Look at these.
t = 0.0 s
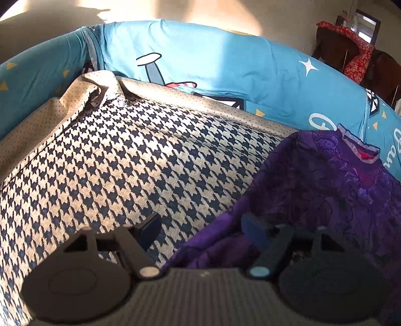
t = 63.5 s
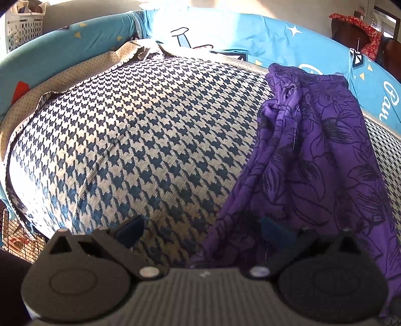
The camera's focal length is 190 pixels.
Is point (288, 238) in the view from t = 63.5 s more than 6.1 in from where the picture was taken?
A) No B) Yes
A
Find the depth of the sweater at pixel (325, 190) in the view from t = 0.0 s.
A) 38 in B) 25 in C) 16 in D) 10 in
D
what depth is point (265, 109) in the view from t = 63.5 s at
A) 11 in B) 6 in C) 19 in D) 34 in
A
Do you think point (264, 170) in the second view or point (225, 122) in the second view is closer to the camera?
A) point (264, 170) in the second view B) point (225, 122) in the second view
A
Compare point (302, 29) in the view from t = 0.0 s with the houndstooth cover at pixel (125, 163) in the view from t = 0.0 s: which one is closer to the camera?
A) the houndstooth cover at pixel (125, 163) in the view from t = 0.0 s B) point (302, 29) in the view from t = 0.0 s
A
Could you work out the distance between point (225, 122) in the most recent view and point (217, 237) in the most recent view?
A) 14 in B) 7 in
B
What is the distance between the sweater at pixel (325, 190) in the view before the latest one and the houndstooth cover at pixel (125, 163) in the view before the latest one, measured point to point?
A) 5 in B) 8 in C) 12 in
C
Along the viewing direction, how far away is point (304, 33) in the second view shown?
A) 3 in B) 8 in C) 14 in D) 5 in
C
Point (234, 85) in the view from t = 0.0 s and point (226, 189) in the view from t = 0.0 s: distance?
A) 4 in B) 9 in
B
